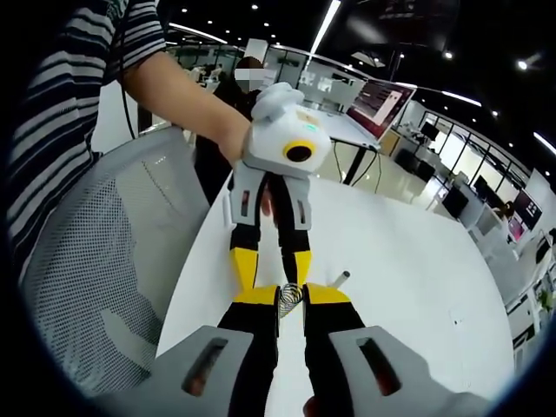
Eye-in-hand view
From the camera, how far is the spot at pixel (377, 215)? 19.4 in.
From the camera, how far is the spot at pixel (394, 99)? 18.1 in.
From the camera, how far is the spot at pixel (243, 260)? 6.0 in.
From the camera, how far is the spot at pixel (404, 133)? 165.7 in.
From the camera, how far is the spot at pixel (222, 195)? 15.1 in.
